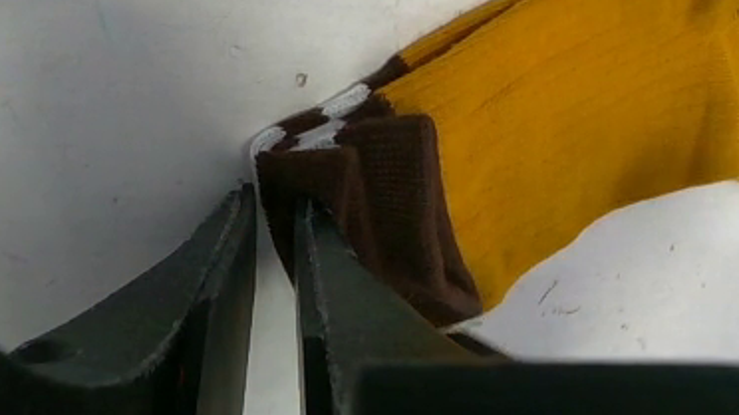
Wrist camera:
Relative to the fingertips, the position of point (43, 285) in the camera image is lower.
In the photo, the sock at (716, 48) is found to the right of the gripper.
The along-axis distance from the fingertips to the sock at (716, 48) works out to 7.0 centimeters.
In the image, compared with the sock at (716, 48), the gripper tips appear lower.
